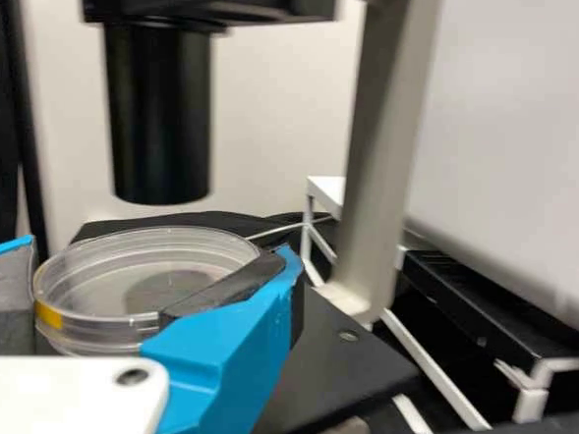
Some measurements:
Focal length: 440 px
Q1. At what distance from the camera does the point at (524, 188) appear in mm? A rough figure will do.
A1. 302 mm from the camera.

Q2. Depth-wise, the point at (329, 390) or the point at (558, 160): which comes first?
A2. It looks like the point at (329, 390) is nearer.

Q3. What's the z-distance of the point at (242, 66) from the camera in mm? A rough figure will do.
A3. The camera is 868 mm from the point at (242, 66).

Q4. From this vantage point, how far off is the point at (553, 134) in mm? A rough figure will do.
A4. 279 mm or so.

